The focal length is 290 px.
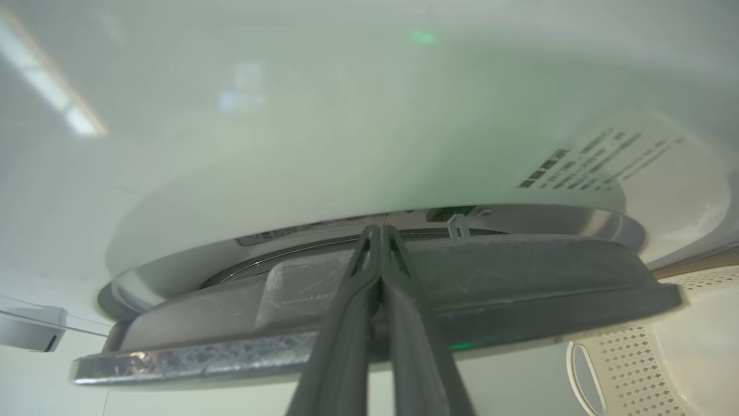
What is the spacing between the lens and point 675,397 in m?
0.380

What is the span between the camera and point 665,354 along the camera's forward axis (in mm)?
398

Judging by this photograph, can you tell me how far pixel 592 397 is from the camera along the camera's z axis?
0.392m

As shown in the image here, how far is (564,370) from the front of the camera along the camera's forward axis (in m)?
0.415

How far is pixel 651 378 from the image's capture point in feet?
1.324

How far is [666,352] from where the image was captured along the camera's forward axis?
0.397m

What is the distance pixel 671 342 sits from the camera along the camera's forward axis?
39.0 cm
